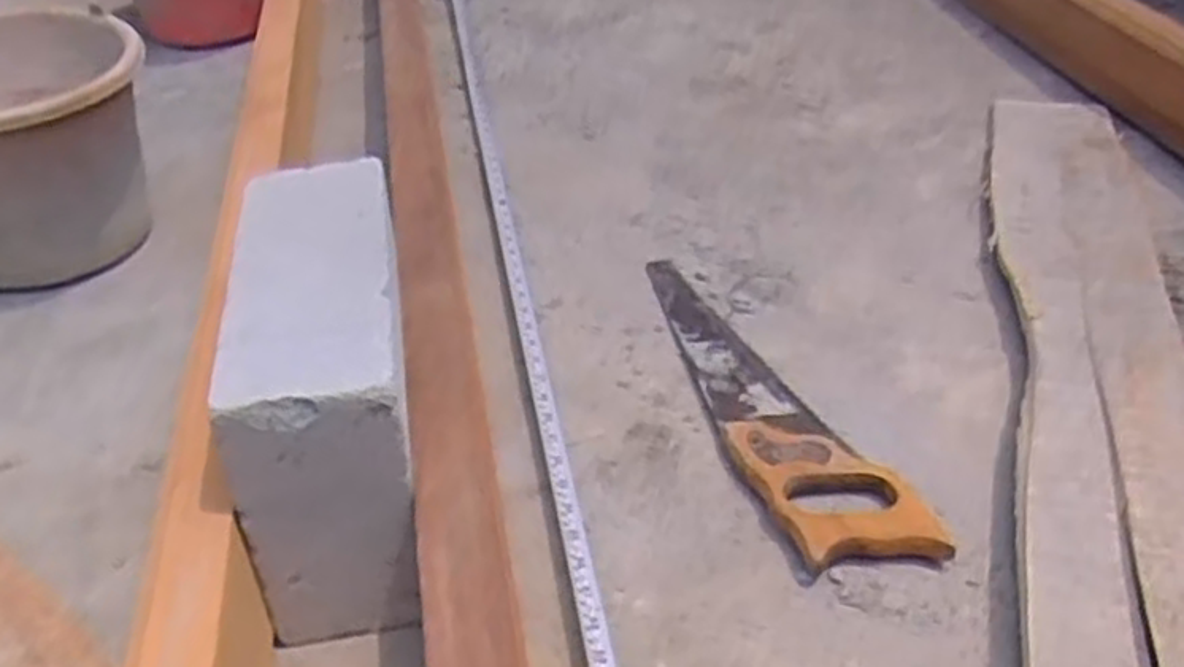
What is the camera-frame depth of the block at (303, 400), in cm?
71.3
